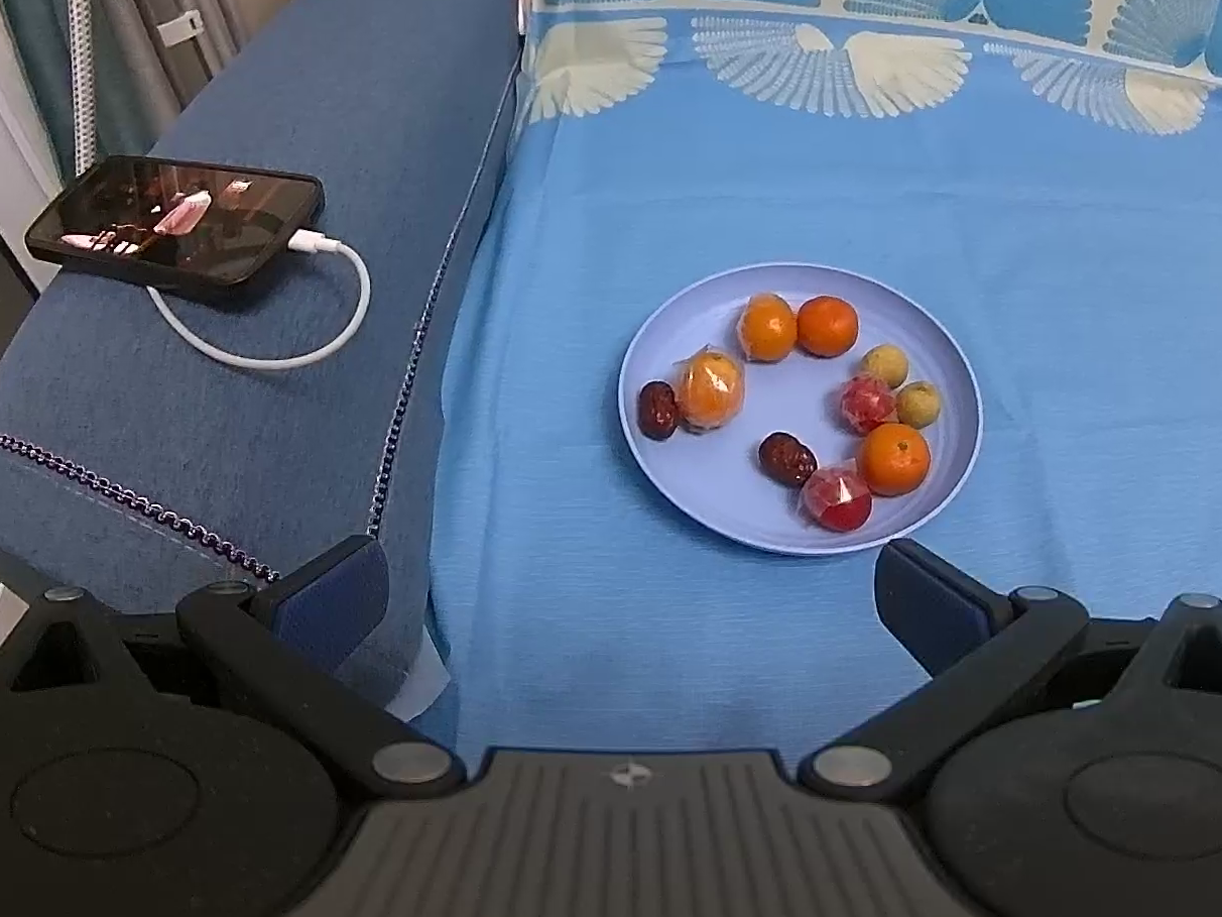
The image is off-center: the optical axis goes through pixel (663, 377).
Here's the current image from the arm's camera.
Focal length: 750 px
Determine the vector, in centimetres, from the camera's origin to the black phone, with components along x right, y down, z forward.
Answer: (-21.2, -6.4, 29.3)
